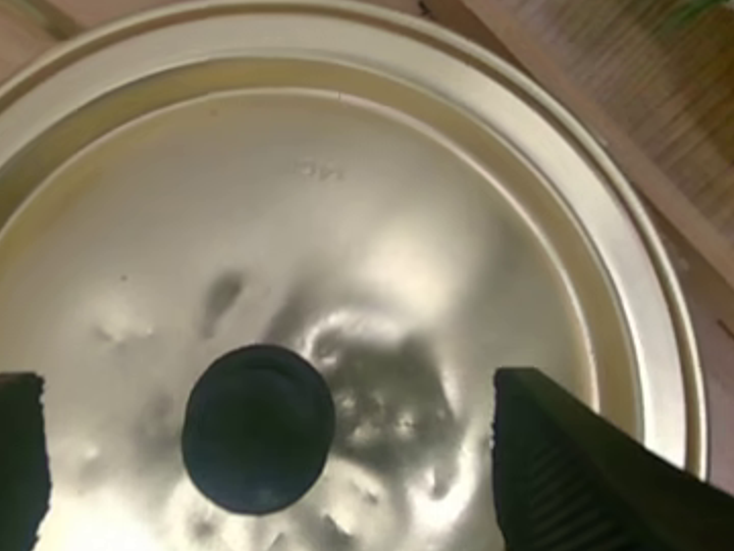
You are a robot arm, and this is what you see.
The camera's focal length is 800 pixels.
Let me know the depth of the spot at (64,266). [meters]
0.161 m
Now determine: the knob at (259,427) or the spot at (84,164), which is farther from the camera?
the spot at (84,164)
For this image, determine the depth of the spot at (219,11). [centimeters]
15.8 cm
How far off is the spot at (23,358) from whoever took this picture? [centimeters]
16.0 cm
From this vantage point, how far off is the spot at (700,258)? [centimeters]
21.7 cm
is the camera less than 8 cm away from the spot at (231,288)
no
